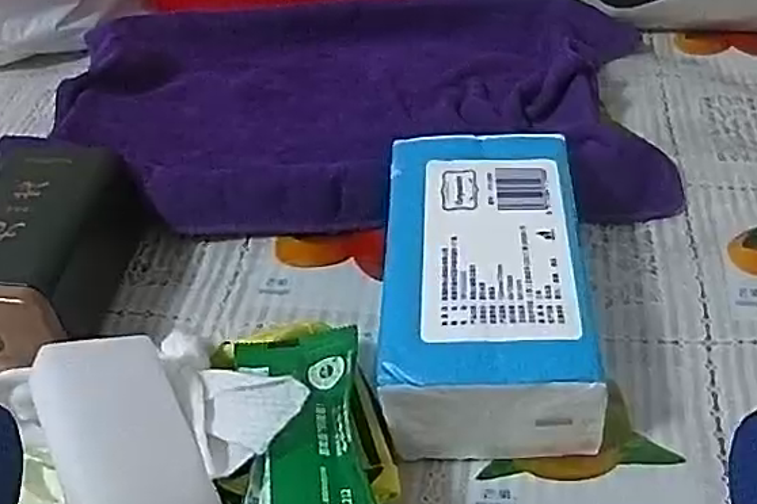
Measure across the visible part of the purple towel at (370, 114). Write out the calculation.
Physical size ≈ 35.0 cm
Edge pixels: (53, 126), (599, 106)
Apparent size = √((599 − 53)² + (126 − 106)²) = 546 px
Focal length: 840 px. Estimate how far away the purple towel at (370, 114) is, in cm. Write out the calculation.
Depth = focal length × physical size / apparent size = 840 × 35.0 / 546 = 53.8 cm
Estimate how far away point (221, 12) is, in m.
0.627
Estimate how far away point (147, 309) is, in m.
0.436
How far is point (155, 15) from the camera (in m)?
0.629
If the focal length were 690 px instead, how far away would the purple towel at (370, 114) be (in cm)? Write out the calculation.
Depth = focal length × physical size / apparent size = 690 × 35.0 / 546 = 44.2 cm
